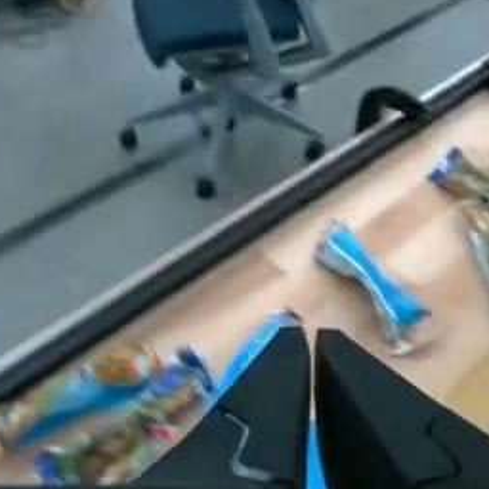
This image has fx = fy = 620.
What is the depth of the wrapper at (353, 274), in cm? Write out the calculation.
Real span: about 11.3 cm
Opposite edges: (321, 241), (413, 335)
Span in pixels = sqrt((413 - 321)^2 + (335 - 241)^2) = 132 px
Depth = focal length * real span / span in pixels = 620 * 11.3 / 132 = 53.1 cm
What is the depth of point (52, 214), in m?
1.88
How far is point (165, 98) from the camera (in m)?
2.32
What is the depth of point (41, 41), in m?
2.68
